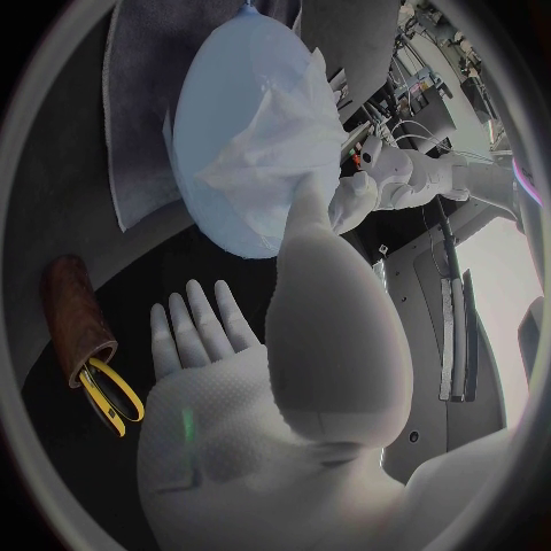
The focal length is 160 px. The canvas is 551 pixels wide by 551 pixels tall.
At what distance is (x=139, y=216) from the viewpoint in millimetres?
169

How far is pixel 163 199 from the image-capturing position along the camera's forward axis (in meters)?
0.19

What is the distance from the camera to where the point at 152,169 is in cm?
14.3

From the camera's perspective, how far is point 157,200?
7.19 inches

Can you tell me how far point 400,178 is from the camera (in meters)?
0.19
